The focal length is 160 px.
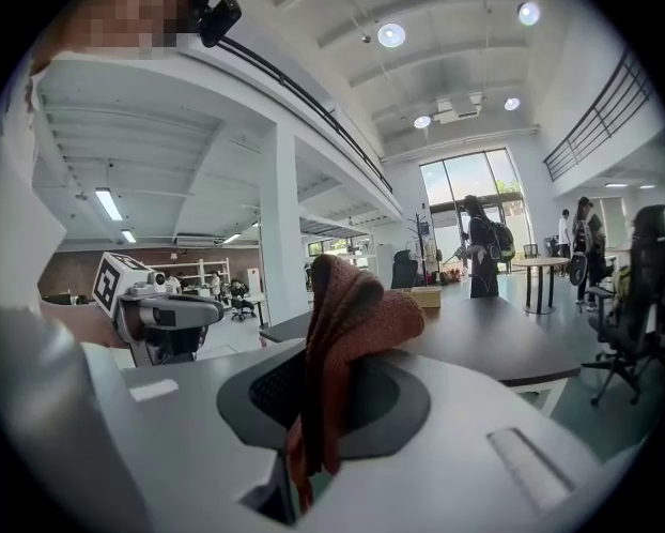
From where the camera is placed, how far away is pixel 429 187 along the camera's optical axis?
542.7 centimetres

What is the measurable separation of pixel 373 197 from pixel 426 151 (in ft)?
13.784

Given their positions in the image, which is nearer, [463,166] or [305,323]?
[305,323]

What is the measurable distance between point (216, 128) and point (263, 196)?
1.242 meters

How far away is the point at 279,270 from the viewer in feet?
3.877

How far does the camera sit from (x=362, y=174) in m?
2.797

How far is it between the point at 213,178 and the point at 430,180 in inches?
276.73

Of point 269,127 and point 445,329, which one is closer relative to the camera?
point 445,329

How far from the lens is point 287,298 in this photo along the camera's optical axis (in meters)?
1.176

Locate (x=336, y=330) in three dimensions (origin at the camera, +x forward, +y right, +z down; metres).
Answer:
(0.083, 0.002, 0.034)

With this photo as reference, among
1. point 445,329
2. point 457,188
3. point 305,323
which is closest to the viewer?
point 445,329

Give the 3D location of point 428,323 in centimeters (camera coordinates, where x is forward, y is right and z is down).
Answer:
(65.6, 43.5, 26.4)

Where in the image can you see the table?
(493, 340)

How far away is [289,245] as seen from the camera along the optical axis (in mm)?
1228

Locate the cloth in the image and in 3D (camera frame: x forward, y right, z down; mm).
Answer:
(351, 314), at (82, 10, 25)

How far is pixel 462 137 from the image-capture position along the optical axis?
3.798 m

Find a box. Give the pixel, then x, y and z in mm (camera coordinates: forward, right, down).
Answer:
[427,298], at (891, 572, 195)

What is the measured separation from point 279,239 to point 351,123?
4.958 meters

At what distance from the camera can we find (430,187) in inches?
212.98

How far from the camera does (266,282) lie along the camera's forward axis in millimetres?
1280
